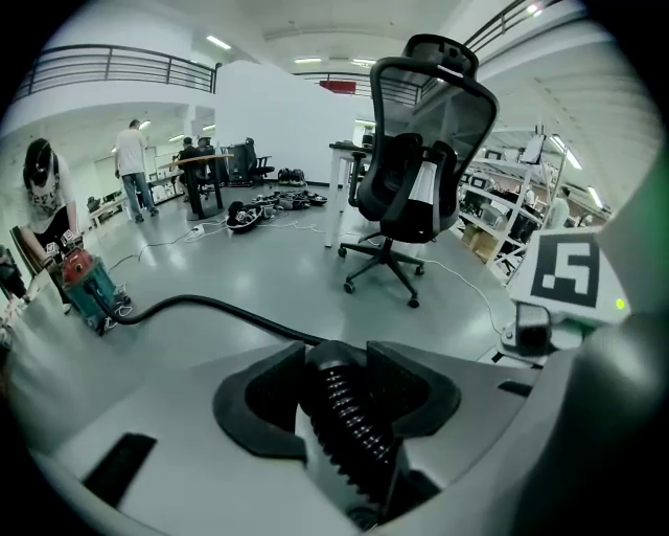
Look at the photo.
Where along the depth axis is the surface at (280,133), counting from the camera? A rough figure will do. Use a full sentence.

The distance between the lens and the surface at (280,133) is 3.2 metres.

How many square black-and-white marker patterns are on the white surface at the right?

There is one square black-and-white marker pattern there.

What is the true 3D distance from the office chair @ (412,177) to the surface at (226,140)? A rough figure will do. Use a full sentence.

The distance from the office chair @ (412,177) to the surface at (226,140) is 5.2 metres.

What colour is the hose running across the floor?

The hose is black.

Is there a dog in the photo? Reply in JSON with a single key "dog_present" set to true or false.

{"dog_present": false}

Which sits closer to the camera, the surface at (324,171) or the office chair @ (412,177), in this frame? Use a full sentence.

Of the surface at (324,171) and the office chair @ (412,177), nearest the camera position is the office chair @ (412,177).

